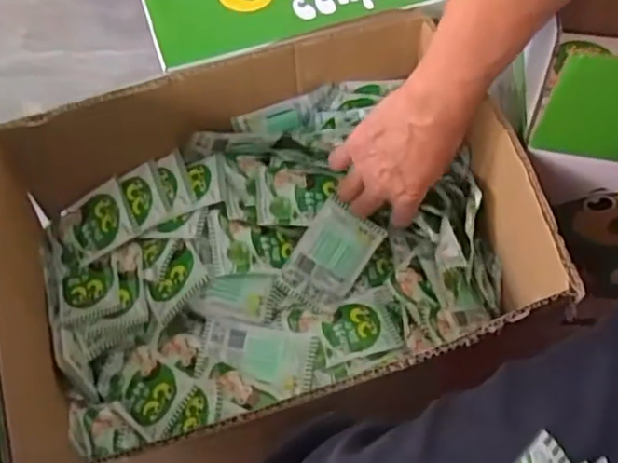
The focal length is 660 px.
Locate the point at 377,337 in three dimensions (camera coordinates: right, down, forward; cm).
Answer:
(6.2, 9.7, 60.0)

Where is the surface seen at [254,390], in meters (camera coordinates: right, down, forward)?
(-0.048, 0.138, 0.571)

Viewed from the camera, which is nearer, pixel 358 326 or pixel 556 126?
pixel 556 126

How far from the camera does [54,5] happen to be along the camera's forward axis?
1189 mm

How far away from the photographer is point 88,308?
627 millimetres

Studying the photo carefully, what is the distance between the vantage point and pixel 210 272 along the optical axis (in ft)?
1.96

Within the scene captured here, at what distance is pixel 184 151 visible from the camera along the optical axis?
2.153ft

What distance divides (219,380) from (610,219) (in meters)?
0.38

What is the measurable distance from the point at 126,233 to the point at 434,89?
31.7 centimetres

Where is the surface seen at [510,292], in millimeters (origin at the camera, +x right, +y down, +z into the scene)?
(188, 58, 611)

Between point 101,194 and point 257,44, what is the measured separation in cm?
21.0

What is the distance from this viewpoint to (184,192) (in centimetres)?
62.6

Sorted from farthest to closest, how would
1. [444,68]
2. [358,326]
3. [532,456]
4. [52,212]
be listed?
1. [52,212]
2. [358,326]
3. [444,68]
4. [532,456]

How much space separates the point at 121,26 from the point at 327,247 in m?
0.74

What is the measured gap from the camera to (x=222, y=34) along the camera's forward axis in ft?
1.94

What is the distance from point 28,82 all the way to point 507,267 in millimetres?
863

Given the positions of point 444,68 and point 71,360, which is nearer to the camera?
point 444,68

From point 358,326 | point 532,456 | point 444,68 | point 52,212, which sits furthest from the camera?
point 52,212

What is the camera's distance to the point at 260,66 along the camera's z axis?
598mm

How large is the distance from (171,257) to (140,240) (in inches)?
1.55

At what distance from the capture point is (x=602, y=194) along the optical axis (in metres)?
0.56

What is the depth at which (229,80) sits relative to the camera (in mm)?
600

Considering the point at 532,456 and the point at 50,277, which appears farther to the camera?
the point at 50,277
